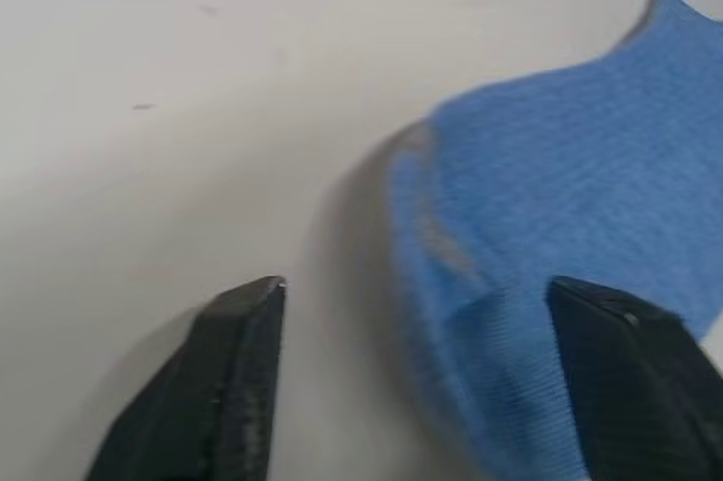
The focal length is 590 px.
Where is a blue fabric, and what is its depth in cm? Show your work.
Location: (656, 168)
Edges: (489, 87), (716, 317)
Apparent size = √((716 − 489)² + (317 − 87)²) = 323 px
Actual size ≈ 7.8 cm
Depth = focal length × actual size ÷ apparent size = 590 × 7.8 ÷ 323 = 14.2 cm
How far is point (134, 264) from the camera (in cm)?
10.1
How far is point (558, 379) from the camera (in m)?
0.103
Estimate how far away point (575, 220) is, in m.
0.124
